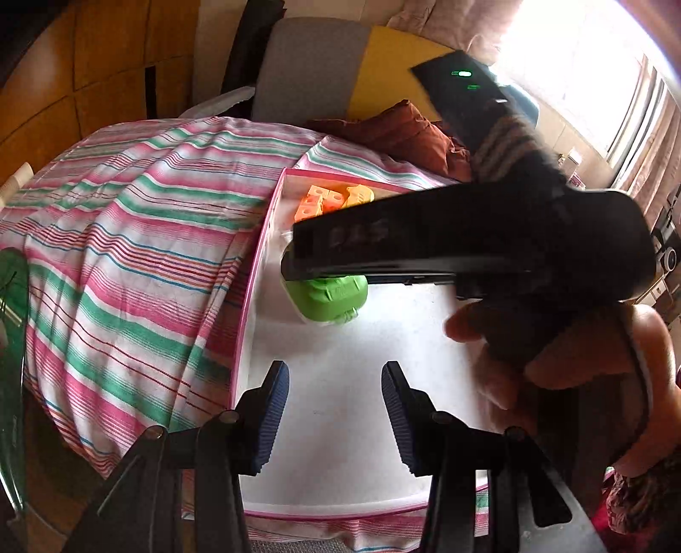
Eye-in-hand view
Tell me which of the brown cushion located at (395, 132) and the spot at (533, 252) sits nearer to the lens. spot at (533, 252)
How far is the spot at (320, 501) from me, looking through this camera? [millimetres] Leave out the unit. 115
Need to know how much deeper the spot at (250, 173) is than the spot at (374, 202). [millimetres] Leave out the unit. 225
